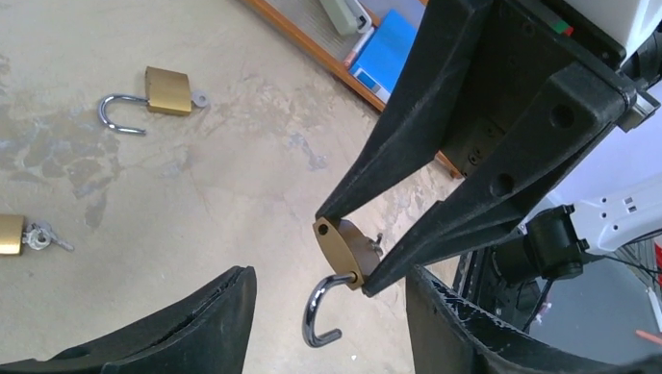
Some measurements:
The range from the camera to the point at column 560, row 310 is 0.65 m.
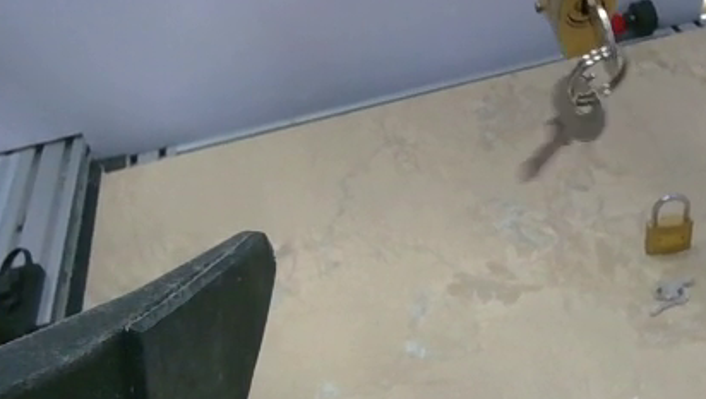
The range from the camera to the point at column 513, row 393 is 0.51 m.
